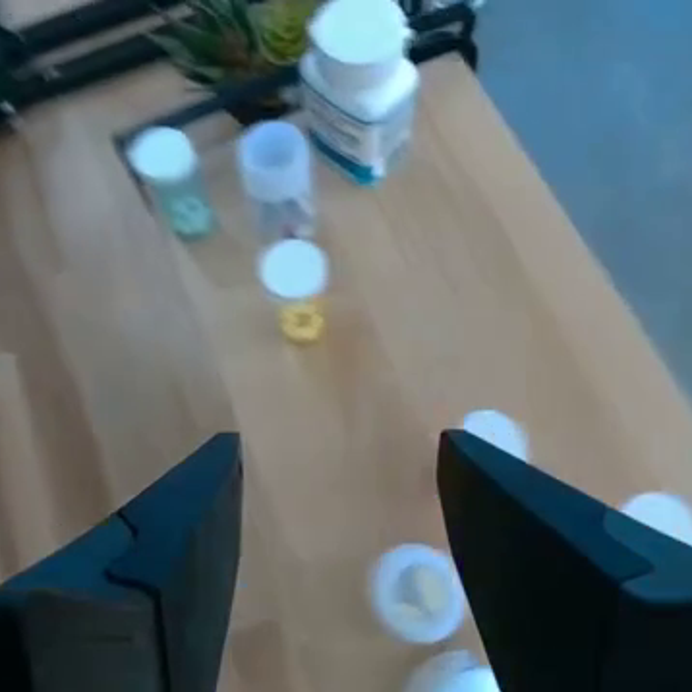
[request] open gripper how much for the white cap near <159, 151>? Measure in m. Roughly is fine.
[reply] About 0.03 meters
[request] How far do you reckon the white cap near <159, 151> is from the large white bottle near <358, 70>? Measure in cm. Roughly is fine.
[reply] About 9 centimeters
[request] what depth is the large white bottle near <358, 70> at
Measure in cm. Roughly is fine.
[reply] About 27 centimeters
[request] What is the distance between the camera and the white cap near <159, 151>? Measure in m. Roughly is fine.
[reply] About 0.28 meters
